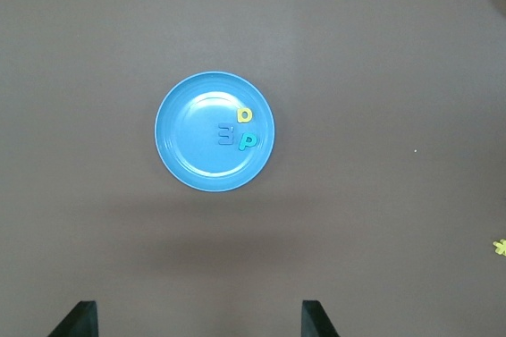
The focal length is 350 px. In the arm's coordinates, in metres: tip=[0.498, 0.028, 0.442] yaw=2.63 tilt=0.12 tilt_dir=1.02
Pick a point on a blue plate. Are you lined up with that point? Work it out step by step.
Blue plate: pixel (194, 142)
Where the gripper would land: (218, 159)
Offset right in the image ≈ -0.039 m
Offset up in the image ≈ 0.031 m
Image right, in the arm's axes = (cos(yaw), sin(yaw)) = (cos(2.63), sin(2.63)) = (-0.872, 0.490)
Image up, in the arm's axes = (-sin(yaw), cos(yaw)) = (-0.490, -0.872)
Move = offset right × image right + offset up × image up = -0.039 × (-0.872, 0.490) + 0.031 × (-0.490, -0.872) = (0.019, -0.046) m
New position = tip + move = (0.498, 0.028) + (0.019, -0.046) = (0.517, -0.018) m
Distance to move = √(0.019² + (-0.046)²) = 0.050 m
Lined up (within 0.02 m)? 0.050 ≥ 0.02, so no
